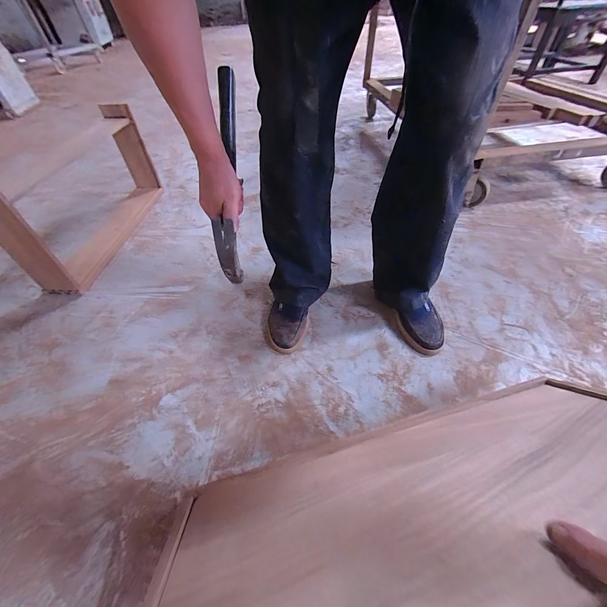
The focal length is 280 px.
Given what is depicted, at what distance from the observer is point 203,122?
0.398 metres

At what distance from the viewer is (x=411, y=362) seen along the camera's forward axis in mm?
636

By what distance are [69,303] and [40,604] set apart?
25.67 inches

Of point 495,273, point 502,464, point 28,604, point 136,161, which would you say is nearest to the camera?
point 502,464

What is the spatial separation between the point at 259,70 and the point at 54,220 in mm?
1258

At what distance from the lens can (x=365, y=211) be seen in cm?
106.7

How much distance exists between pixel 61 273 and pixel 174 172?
81.7 cm

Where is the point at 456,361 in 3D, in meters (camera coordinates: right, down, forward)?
(0.343, 0.130, 0.637)

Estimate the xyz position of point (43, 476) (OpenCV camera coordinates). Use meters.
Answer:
(-0.471, 0.313, 0.515)

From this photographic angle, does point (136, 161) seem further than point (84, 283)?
Yes

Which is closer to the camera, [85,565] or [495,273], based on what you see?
[85,565]

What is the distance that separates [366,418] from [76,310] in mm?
812

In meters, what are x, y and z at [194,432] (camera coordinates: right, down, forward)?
(-0.215, 0.255, 0.561)

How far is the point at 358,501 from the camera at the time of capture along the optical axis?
0.340 metres

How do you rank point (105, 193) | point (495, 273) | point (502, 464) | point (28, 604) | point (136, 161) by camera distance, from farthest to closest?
point (105, 193) > point (136, 161) > point (495, 273) > point (28, 604) > point (502, 464)

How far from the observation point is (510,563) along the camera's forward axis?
231 millimetres

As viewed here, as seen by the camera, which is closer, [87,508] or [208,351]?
[87,508]

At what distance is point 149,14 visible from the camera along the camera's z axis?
1.065 feet

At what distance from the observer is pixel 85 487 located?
0.502 metres

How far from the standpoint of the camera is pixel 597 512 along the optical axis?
0.254 meters

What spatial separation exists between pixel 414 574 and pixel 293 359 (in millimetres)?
446

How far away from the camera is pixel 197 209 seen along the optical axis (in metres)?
1.086

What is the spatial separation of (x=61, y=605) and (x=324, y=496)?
42.0 centimetres
